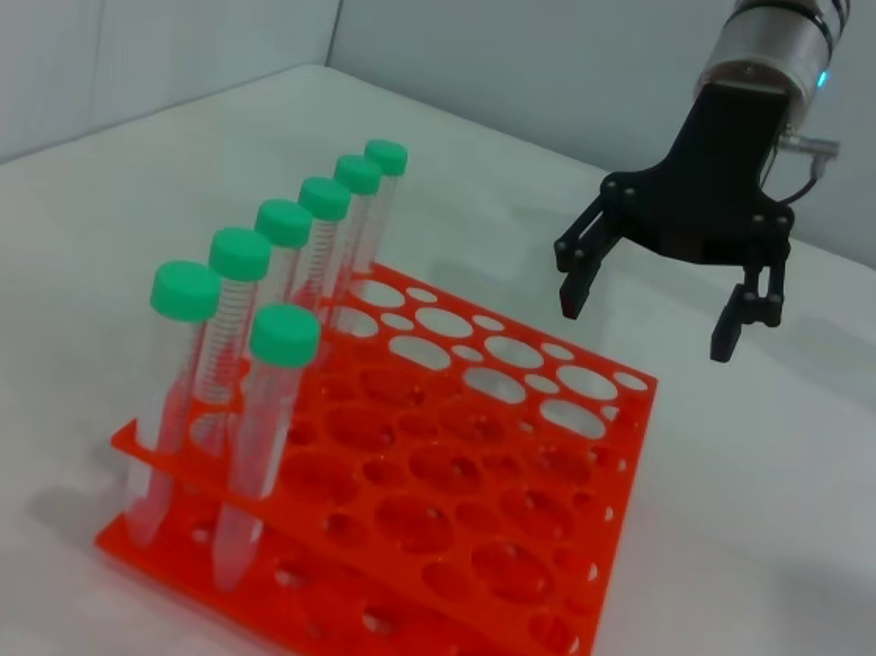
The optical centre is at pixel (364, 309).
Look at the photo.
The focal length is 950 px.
Give the test tube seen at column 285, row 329's coordinates in the camera frame, in inches, with axes x right, y down, z forward. [-0.9, 0.2, 11.5]
